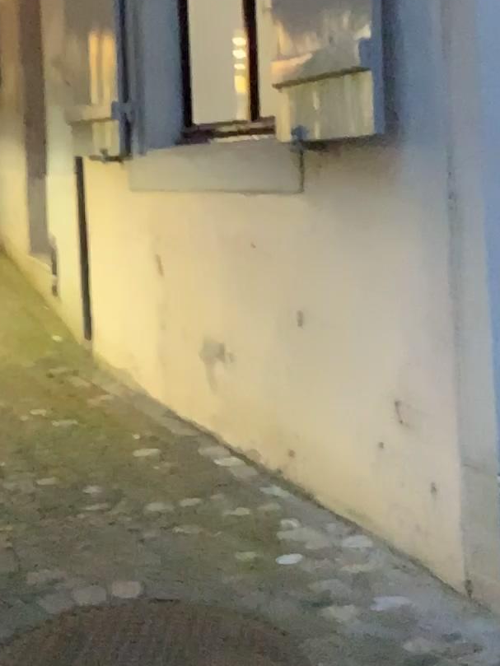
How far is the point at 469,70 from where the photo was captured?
2941 mm

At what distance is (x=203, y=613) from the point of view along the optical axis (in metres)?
3.16

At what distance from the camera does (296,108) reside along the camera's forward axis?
3.51 m

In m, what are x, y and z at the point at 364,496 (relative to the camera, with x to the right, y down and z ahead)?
(0.30, 0.44, 3.61)

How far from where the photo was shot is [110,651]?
299 cm

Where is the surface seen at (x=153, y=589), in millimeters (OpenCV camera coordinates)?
(-238, 627, 3301)

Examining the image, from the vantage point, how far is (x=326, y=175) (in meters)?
3.55

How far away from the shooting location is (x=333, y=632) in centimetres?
305

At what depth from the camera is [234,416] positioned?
4412 mm

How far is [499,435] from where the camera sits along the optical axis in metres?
3.10

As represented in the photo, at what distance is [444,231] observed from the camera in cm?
303
